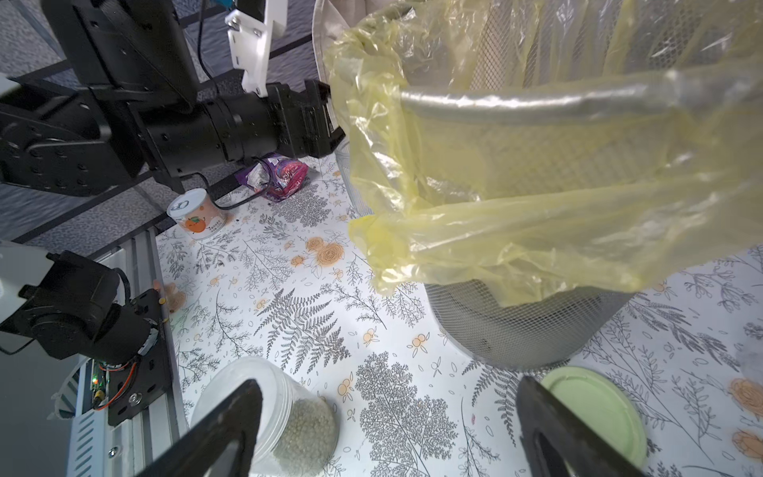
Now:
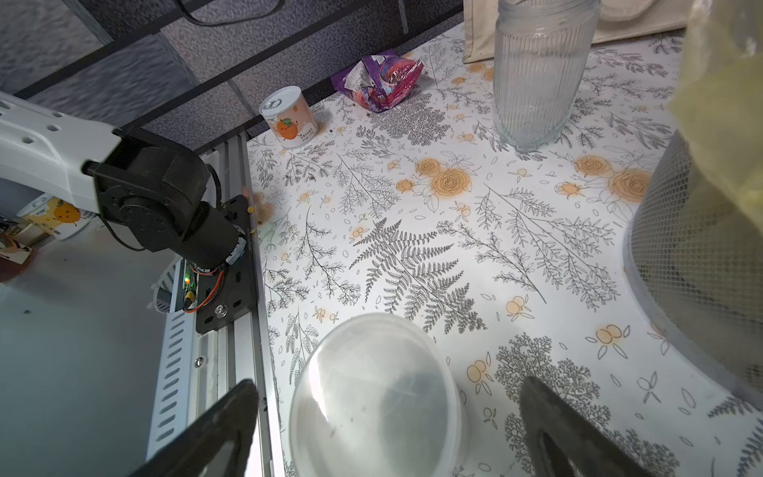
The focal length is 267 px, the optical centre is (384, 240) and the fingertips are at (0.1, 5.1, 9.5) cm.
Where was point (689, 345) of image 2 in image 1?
[453, 339]
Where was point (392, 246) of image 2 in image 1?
[287, 310]
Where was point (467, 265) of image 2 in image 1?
[340, 314]
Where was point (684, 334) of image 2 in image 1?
[450, 334]
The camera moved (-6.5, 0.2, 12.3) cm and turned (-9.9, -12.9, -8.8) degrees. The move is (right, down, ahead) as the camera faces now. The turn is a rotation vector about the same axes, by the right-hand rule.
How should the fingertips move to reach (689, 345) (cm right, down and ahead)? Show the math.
Same point in image 1: (453, 339)
Lens distortion: small
Corrected for the turn = (453, 339) rotated by (9.9, 12.9, 8.8) degrees = (503, 309)
Parallax in x = 503 − 689 = -186 px
Pixels from centre = 503 − 384 = 119 px
Depth = (focal length × move right − pixels from centre × move ahead) / parallax = (267 × (-6.5) − 119 × 12.3) / (-186) = (-1735.5 − 1463.7) / (-186) = -3199.2 / (-186) = 17.2 cm
Right of the camera ≈ 19.7 cm
Down from the camera ≈ 6.3 cm
From the fingertips = (right, down, depth) − fingertips = (19.7, 6.3, 17.2) − (0.1, 5.1, 9.5) = (19.6, 1.2, 7.7) cm
Between the fingers? no
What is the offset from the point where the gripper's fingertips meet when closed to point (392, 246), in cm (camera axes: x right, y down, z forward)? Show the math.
Same point in image 1: (287, 310)
Lens distortion: small
Corrected for the turn = (287, 310) rotated by (9.9, 12.9, 8.8) degrees = (347, 250)
Parallax in x = 347 − 392 = -45 px
Pixels from centre = 347 − 384 = -37 px
Depth = (focal length × move right − pixels from centre × move ahead) / parallax = (267 × (-6.5) − (-37) × 12.3) / (-45) = (-1735.5 − (-455.1)) / (-45) = -1280.4 / (-45) = 28.5 cm
Right of the camera ≈ 0.7 cm
Down from the camera ≈ 0.6 cm
From the fingertips = (right, down, depth) − fingertips = (0.7, 0.6, 28.5) − (0.1, 5.1, 9.5) = (0.6, -4.5, 19.0) cm
Between the fingers? no
